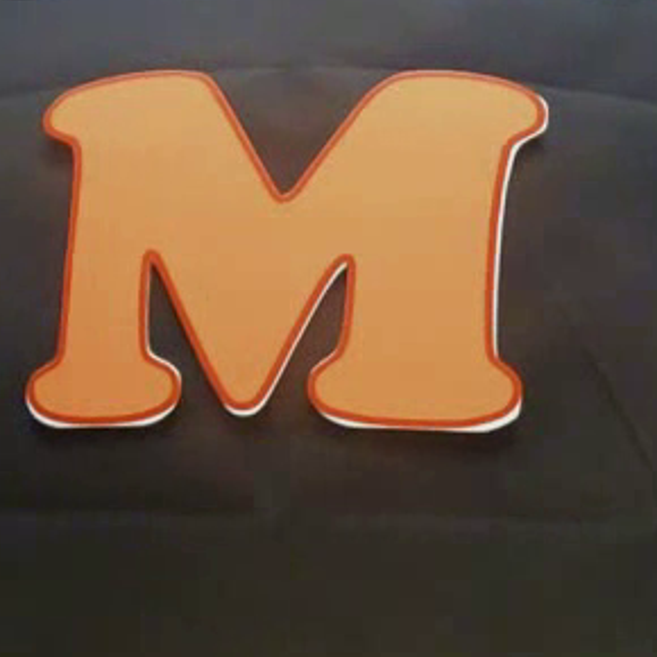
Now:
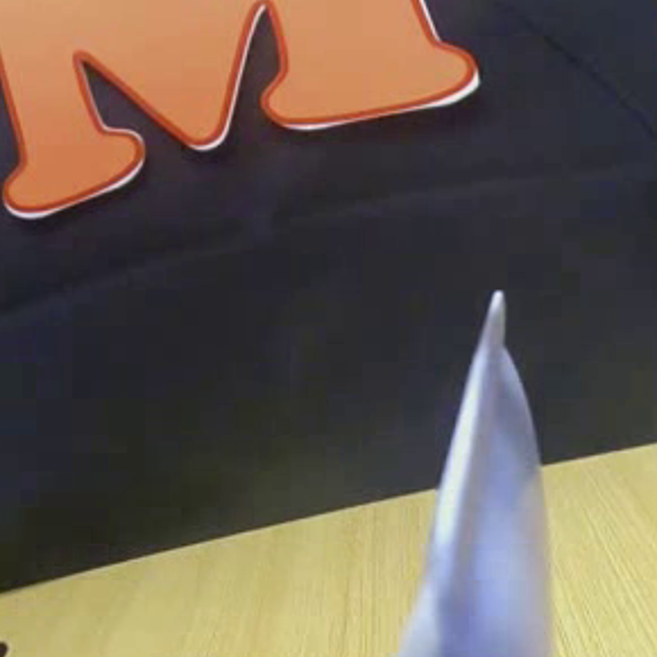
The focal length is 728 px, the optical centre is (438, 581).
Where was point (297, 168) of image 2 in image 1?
[321, 461]
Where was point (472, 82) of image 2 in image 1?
[511, 411]
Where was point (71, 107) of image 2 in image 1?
[124, 313]
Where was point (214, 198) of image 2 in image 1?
[232, 465]
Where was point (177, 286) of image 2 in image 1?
[166, 540]
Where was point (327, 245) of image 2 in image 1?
[322, 542]
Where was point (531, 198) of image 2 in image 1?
[528, 537]
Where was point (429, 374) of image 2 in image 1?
out of view
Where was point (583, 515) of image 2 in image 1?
out of view
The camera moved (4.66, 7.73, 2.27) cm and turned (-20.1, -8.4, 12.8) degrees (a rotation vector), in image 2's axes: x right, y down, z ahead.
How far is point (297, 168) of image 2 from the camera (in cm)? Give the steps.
Same point in image 1: (321, 461)
Lens distortion: too large to triangulate
Estimated depth ≈ 43.8 cm
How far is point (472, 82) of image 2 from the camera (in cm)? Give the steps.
Same point in image 1: (511, 411)
Lens distortion: too large to triangulate
Estimated depth ≈ 40.1 cm
